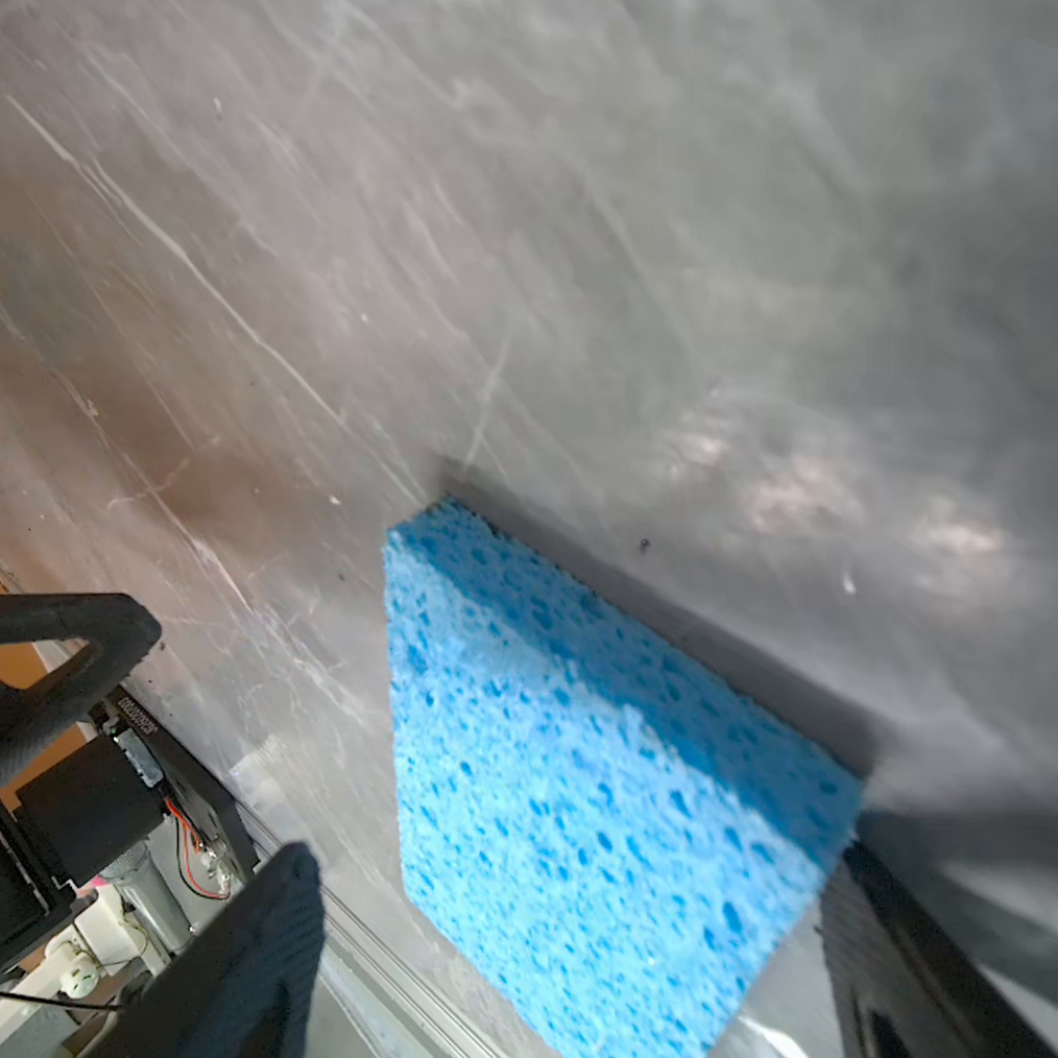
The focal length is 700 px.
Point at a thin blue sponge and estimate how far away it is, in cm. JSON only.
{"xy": [624, 828], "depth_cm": 10.4}
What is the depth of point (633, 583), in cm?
10.3
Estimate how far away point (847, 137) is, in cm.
6.2
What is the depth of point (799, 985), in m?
0.117
